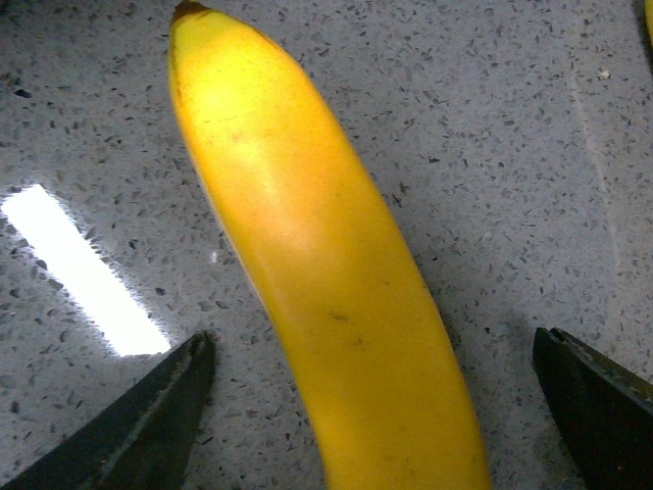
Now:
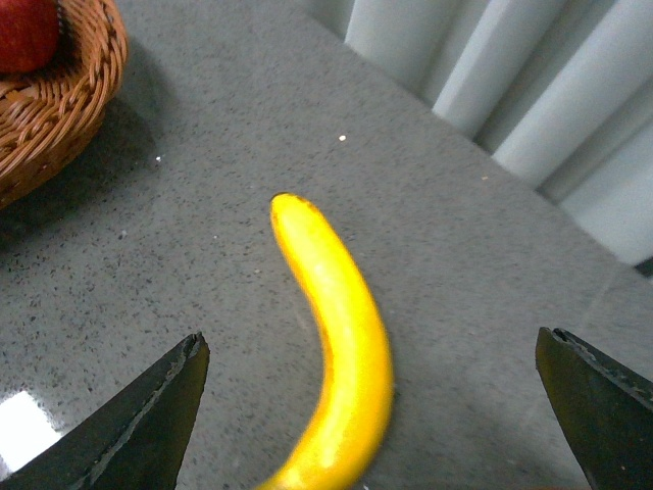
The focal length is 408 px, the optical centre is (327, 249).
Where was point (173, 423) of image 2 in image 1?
on the gripper
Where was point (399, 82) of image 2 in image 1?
out of view
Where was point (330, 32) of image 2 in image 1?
out of view
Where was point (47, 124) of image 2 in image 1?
out of view
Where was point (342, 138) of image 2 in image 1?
out of view
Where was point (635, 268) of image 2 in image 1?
out of view
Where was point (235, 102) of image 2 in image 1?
out of view
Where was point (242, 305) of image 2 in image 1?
[570, 136]
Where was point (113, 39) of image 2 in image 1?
out of view
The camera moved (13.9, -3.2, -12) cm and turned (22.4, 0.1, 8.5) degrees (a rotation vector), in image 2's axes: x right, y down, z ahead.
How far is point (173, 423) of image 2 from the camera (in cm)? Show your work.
Same point in image 1: it moves with the camera, so can't triangulate
Depth ~ 8.3 cm
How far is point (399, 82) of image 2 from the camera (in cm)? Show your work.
Same point in image 1: out of view, so can't triangulate
Depth ~ 43.0 cm
